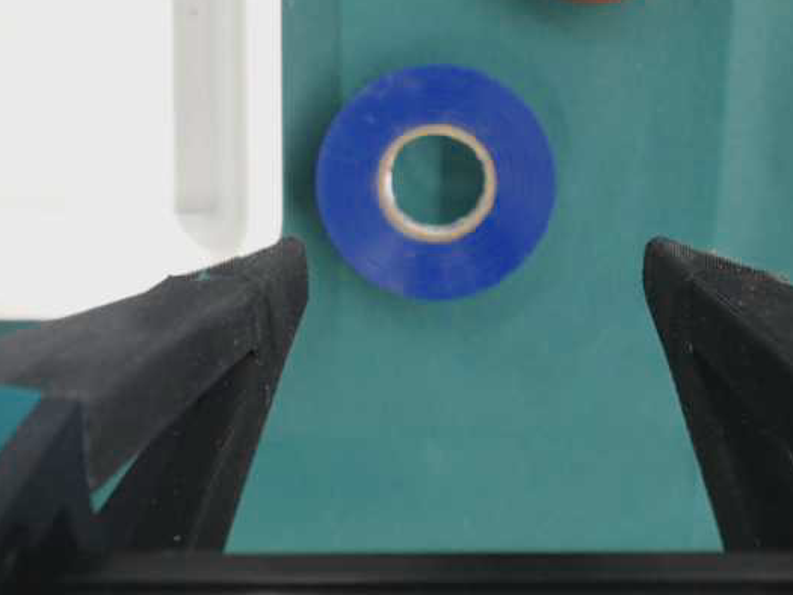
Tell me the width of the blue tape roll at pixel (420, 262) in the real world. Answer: 0.07 metres.
